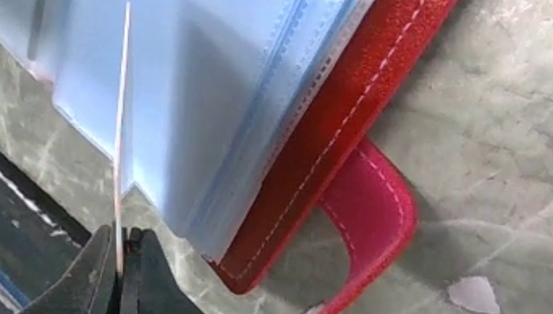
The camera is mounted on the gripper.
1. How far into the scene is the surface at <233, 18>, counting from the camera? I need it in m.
about 0.138 m
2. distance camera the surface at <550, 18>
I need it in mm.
about 113 mm
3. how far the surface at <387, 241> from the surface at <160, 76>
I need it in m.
about 0.062 m
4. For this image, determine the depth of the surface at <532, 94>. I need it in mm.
about 120 mm
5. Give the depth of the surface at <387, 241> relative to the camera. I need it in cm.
about 14.0 cm
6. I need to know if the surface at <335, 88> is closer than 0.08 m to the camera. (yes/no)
no
